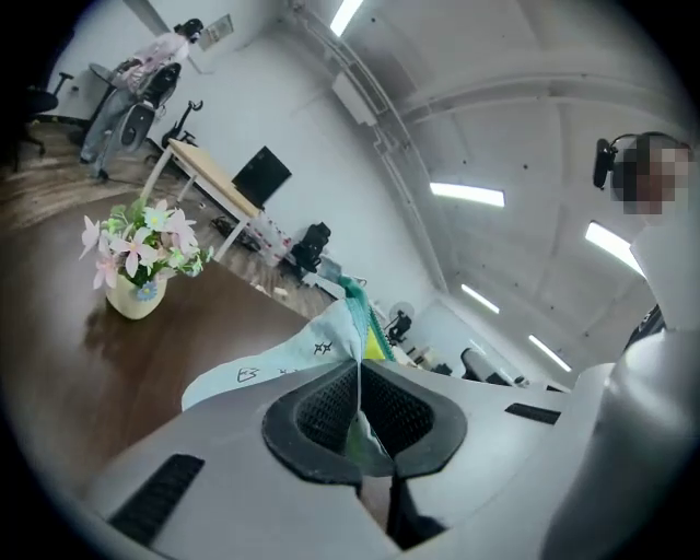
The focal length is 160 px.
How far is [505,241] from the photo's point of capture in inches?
105.87

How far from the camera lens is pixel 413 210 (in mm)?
3184

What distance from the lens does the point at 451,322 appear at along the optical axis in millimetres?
4961

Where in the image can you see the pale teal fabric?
(295, 356)

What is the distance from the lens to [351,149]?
2.618m

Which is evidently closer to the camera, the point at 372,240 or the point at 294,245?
the point at 294,245

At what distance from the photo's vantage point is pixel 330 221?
10.370 ft

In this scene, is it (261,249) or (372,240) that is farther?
(372,240)

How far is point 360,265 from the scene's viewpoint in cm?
389.6

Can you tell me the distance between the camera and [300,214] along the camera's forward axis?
287.9 centimetres

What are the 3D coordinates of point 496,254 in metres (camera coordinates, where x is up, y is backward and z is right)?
(0.609, -3.214, 3.311)

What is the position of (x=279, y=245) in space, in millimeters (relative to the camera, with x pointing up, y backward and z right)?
(558, -2515, -1233)

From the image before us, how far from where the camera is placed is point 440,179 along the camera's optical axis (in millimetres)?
3011

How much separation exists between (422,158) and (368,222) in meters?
1.820

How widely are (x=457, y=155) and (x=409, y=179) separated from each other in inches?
42.03

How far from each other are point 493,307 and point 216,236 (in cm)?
573.3

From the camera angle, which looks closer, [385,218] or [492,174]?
[492,174]

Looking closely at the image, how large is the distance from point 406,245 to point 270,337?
4.158 metres
